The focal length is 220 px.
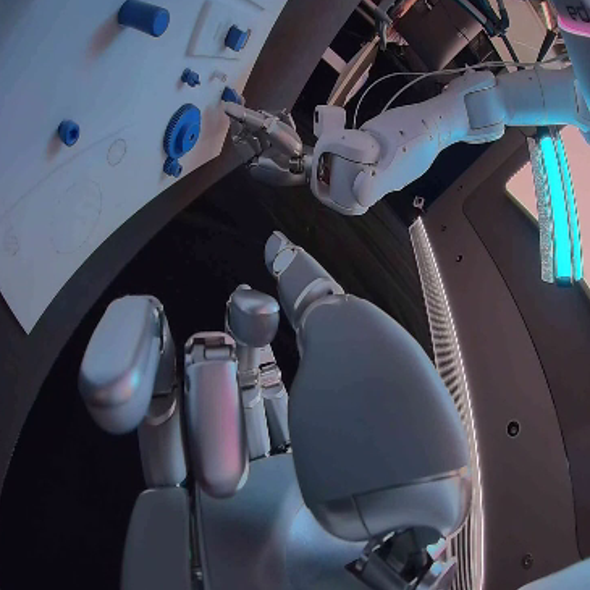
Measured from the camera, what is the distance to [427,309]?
1.793 metres

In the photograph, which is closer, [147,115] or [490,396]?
[147,115]

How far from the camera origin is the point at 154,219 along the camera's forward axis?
32.0 centimetres

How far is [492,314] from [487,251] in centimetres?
55.1

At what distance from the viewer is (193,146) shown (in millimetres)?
256

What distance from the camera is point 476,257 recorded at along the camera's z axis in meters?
1.558

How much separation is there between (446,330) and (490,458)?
0.894 m

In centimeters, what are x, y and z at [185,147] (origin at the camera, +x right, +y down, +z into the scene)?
(-14.2, -15.5, 24.3)

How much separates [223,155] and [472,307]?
1.860 metres

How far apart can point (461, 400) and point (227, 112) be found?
1.669 m

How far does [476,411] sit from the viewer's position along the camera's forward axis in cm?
101.8

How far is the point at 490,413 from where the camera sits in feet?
3.052

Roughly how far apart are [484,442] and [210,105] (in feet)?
5.502

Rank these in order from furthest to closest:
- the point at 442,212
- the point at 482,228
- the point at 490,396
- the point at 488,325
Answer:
the point at 442,212 > the point at 482,228 > the point at 488,325 > the point at 490,396

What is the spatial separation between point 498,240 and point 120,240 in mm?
2355

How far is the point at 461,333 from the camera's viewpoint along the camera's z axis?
54.64 inches

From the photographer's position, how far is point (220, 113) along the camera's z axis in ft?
1.000

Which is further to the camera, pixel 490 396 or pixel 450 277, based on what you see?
pixel 450 277

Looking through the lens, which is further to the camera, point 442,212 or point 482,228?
point 442,212

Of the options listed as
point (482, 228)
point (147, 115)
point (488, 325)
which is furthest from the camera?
point (482, 228)

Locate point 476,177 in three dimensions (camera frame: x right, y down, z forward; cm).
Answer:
(212.2, -120.3, 193.8)

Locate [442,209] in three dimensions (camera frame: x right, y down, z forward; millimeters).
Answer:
(1774, -887, 2244)

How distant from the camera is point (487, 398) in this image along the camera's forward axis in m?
0.993
